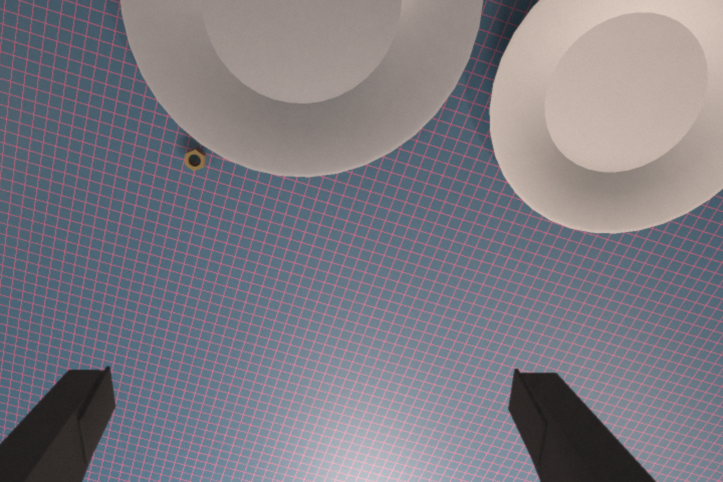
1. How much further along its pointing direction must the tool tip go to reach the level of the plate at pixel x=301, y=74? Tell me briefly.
Something like 286 mm.
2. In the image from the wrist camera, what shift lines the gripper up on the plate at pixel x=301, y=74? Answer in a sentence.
Adjust 7 mm to the left and 26 mm up.
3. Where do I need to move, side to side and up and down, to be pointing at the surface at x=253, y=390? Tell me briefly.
About 45 mm to the left and 218 mm down.
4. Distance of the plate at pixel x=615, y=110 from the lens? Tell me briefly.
Around 379 mm.
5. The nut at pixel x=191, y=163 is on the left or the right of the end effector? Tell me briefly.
Looks like left.
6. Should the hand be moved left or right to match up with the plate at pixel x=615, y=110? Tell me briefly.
Right, as far as I can tell.
